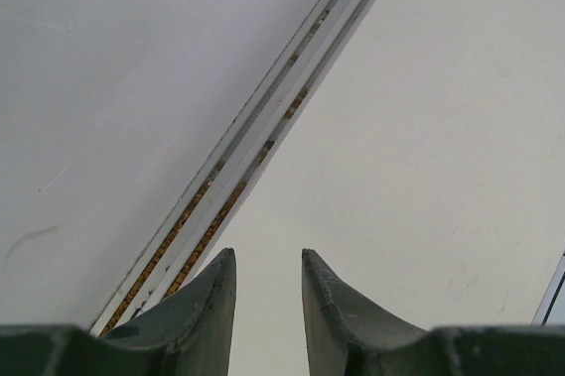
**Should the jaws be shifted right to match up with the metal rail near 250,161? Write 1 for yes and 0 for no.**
0

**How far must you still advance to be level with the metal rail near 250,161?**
207 mm.

